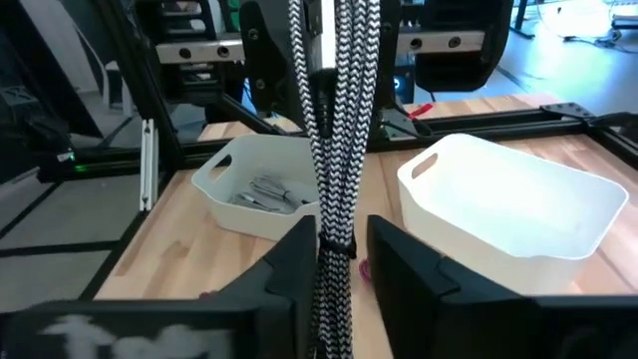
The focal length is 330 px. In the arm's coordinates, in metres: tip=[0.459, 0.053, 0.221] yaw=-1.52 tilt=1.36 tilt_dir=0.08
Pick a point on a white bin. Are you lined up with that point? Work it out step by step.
White bin: pixel (271, 155)
Where the gripper would land, going straight down: (348, 232)
Offset right in the picture ≈ -0.110 m
Offset up in the picture ≈ 0.369 m
Picture right, in the arm's axes = (cos(yaw), sin(yaw)) = (cos(-1.52), sin(-1.52)) = (0.051, -0.999)
Picture up, in the arm's axes = (-sin(yaw), cos(yaw)) = (0.999, 0.051)
Move = offset right * picture right + offset up * picture up = -0.110 * (0.051, -0.999) + 0.369 * (0.999, 0.051) = (0.363, 0.129) m
New position = tip + move = (0.459, 0.053) + (0.363, 0.129) = (0.822, 0.182) m
Distance to move = sqrt(0.363^2 + 0.129^2) = 0.385 m
Lined up (within 0.02 m)? 0.385 >= 0.02, so no
